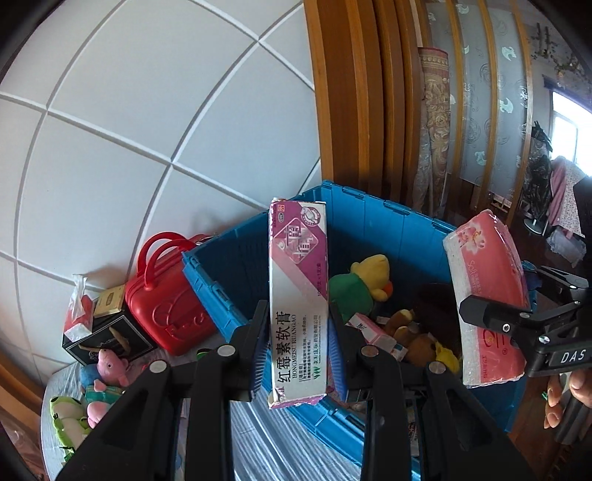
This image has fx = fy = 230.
- shallower of the surface at (288,174) and the surface at (464,156): The surface at (288,174)
- shallower of the surface at (458,274) and the surface at (134,96): The surface at (458,274)
- shallower of the surface at (330,433) and the surface at (408,177): The surface at (330,433)
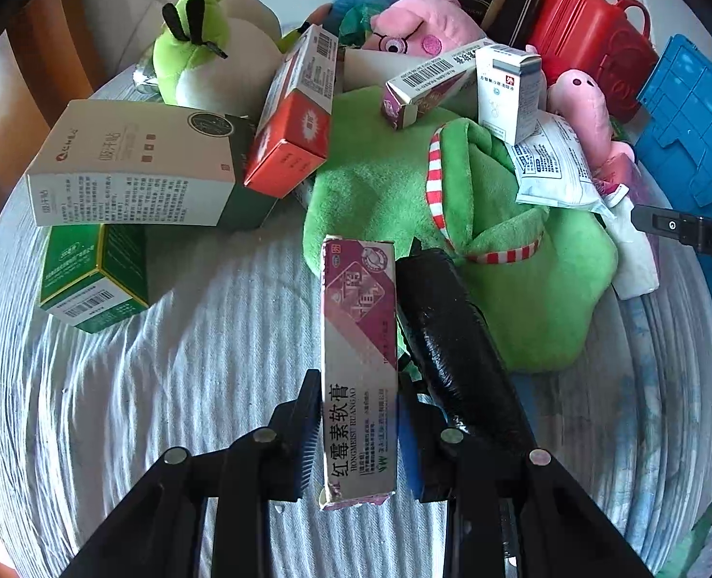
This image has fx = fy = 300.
- shallower of the surface at (131,252) and the surface at (348,333): The surface at (348,333)
- shallower of the surface at (363,295) and the surface at (227,160): The surface at (363,295)
- shallower of the surface at (153,158) and the surface at (306,306): The surface at (153,158)
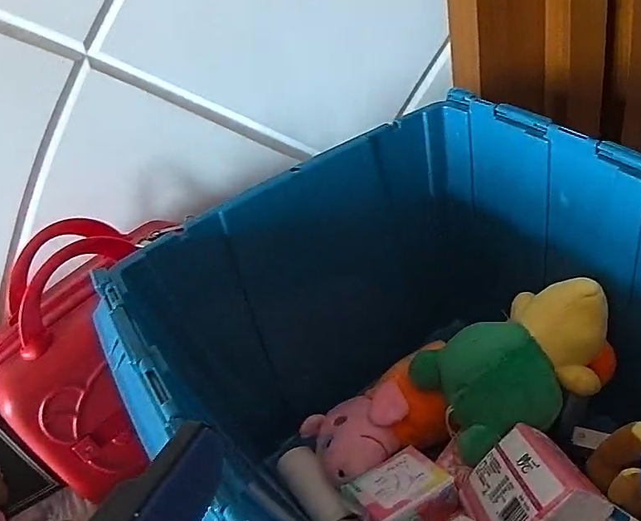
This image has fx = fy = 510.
- shallower of the surface at (245,351) and the surface at (483,446): The surface at (483,446)
- shallower of the surface at (439,347) and the surface at (323,117): The surface at (439,347)
- shallower of the surface at (121,420) and the surface at (134,177): The surface at (121,420)
